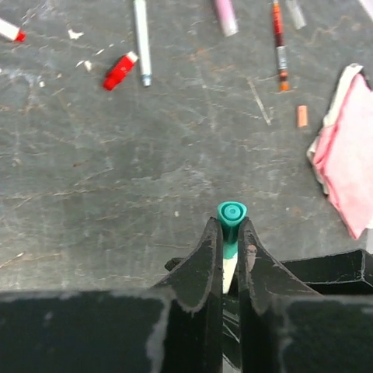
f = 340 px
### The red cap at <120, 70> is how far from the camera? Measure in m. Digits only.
0.300

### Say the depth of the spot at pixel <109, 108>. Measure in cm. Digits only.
30.9

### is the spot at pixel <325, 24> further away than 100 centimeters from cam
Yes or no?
no

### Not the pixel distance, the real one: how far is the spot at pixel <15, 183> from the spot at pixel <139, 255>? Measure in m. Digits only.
0.121

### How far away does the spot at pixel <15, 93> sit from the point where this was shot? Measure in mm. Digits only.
267

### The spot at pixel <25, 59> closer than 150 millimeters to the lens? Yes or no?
no

